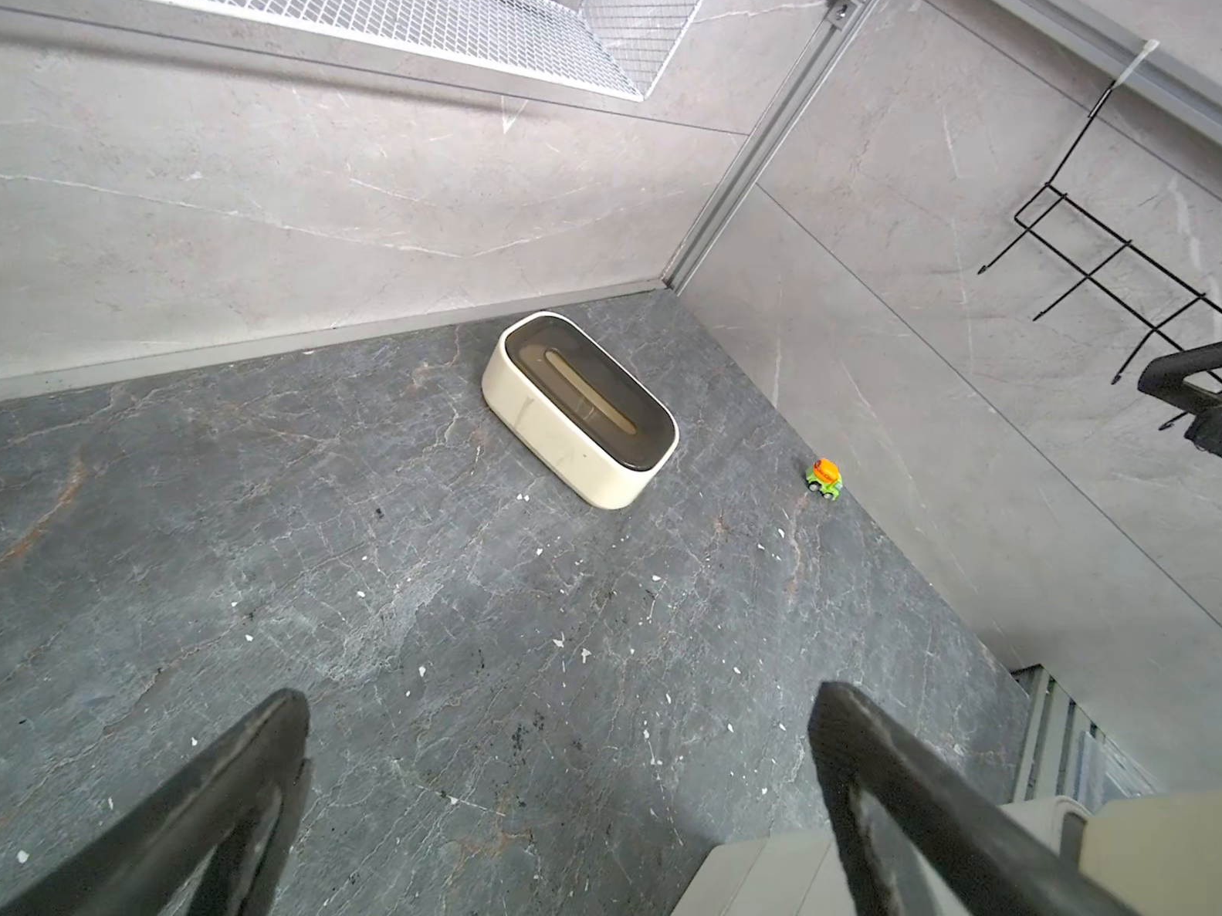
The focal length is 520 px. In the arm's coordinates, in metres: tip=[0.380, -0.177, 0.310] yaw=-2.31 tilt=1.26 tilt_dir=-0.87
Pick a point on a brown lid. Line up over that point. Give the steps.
Brown lid: at (582, 407)
Going straight down, the gripper lands at: (369, 884)
Error right in the image ≈ 0.107 m
Error up in the image ≈ 0.332 m
Image right, in the arm's axes = (cos(yaw), sin(yaw)) = (cos(-2.31), sin(-2.31)) = (-0.674, -0.739)
Image up, in the arm's axes = (-sin(yaw), cos(yaw)) = (0.739, -0.674)
Move = error right × image right + error up × image up = 0.107 × (-0.674, -0.739) + 0.332 × (0.739, -0.674) = (0.173, -0.303) m
New position = tip + move = (0.380, -0.177) + (0.173, -0.303) = (0.553, -0.480) m
Distance to move = √(0.173² + (-0.303)²) = 0.349 m
Lined up before moving (within 0.02 m)? 0.349 ≥ 0.02, so no
